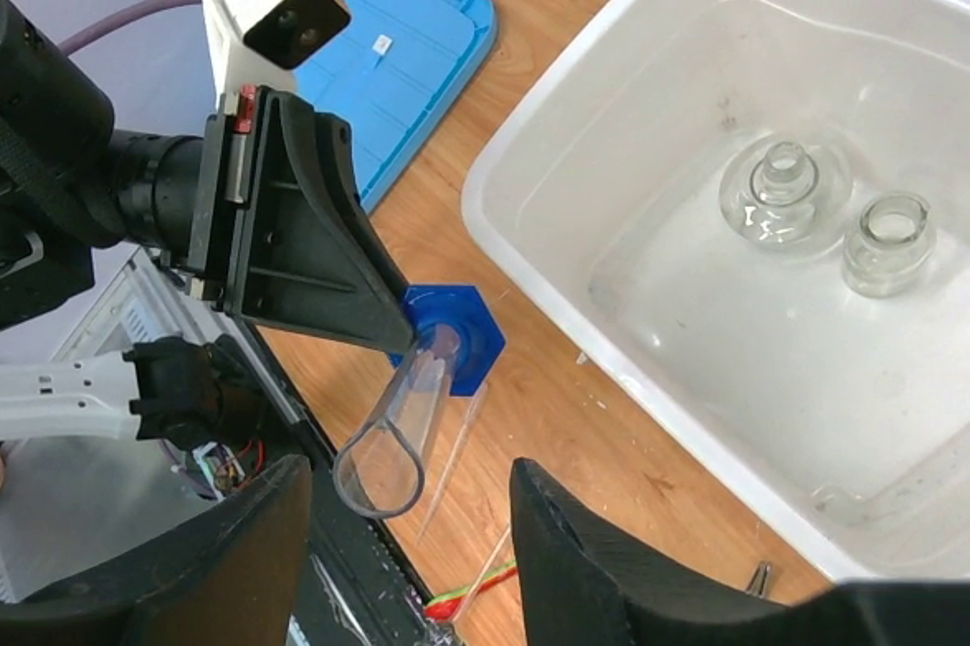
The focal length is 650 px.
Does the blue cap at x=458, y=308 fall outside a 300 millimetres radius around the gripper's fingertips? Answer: No.
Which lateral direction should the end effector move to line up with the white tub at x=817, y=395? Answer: Right.
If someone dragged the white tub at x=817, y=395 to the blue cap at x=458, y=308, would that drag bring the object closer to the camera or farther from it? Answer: Closer.
